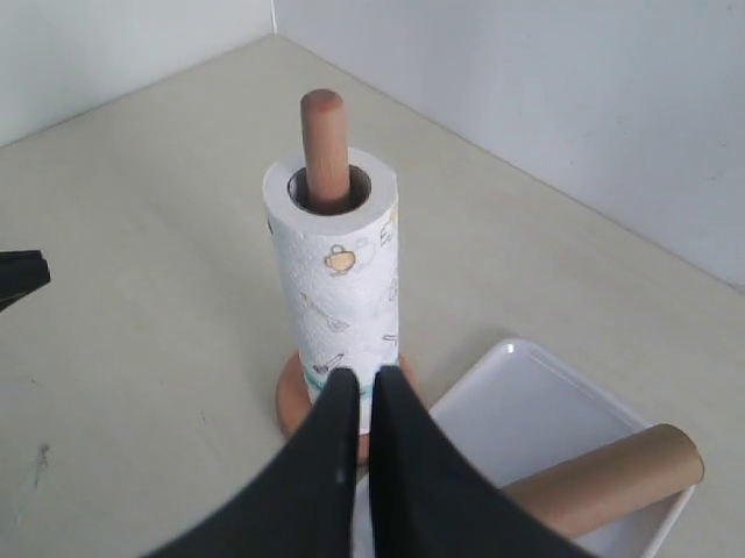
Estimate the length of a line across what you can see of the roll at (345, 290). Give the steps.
Physical size ~ 7.2 cm
Opposite edges: (283, 291), (397, 290)
Size in pixels = sqrt((397 - 283)**2 + (291 - 290)**2) = 114 px
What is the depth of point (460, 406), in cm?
52.9
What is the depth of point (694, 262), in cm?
65.0
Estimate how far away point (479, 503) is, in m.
0.071
